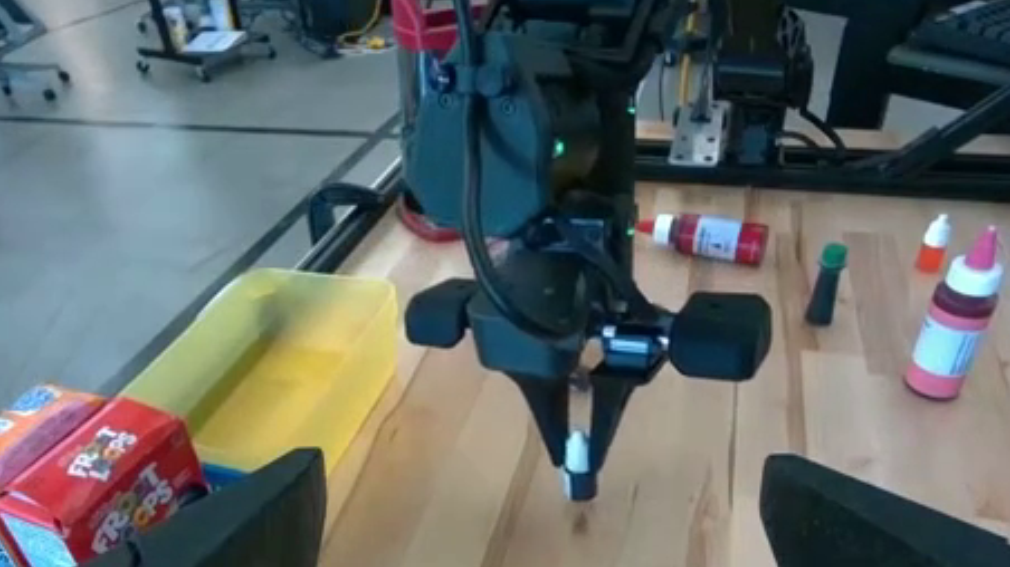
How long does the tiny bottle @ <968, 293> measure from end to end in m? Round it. It's about 0.10 meters long.
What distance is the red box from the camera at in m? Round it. The camera is 0.30 meters from the red box.
